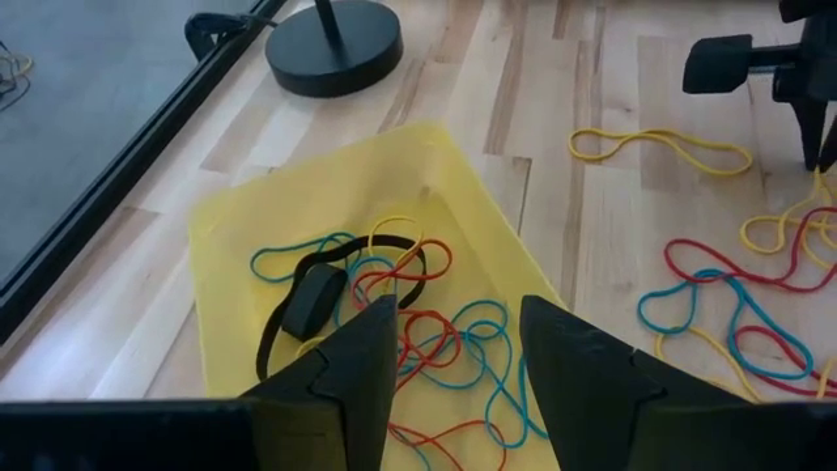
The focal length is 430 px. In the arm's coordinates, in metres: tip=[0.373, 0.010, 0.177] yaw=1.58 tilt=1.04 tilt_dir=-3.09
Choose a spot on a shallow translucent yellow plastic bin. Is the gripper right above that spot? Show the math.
Shallow translucent yellow plastic bin: pixel (399, 174)
Going straight down, the gripper lands at: (461, 460)
Gap right in the image ~ -0.037 m
Gap up in the image ~ 0.200 m
Image right, in the arm's axes = (cos(yaw), sin(yaw)) = (cos(1.58), sin(1.58)) = (-0.009, 1.000)
Image up, in the arm's axes = (-sin(yaw), cos(yaw)) = (-1.000, -0.009)
Move = gap right * image right + gap up * image up = -0.037 * (-0.009, 1.000) + 0.200 * (-1.000, -0.009) = (-0.200, -0.039) m
Goal = tip + move = (0.373, 0.010) + (-0.200, -0.039) = (0.173, -0.029) m
Length of the move = sqrt((-0.200)**2 + (-0.039)**2) = 0.204 m
Lined up (within 0.02 m)? 0.204 >= 0.02, so no
